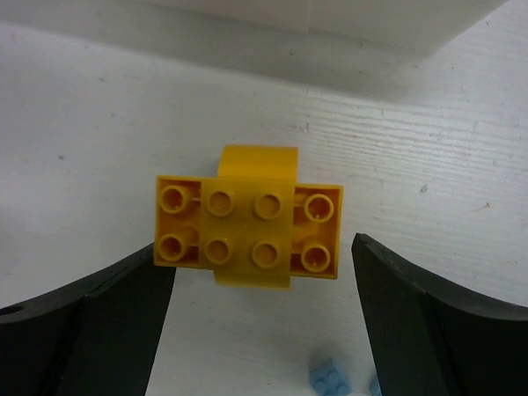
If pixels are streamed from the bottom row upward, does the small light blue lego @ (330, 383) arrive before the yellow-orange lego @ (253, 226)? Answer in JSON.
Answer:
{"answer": "yes"}
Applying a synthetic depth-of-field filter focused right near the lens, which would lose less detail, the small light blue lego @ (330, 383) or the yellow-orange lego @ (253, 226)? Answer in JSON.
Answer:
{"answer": "the yellow-orange lego"}
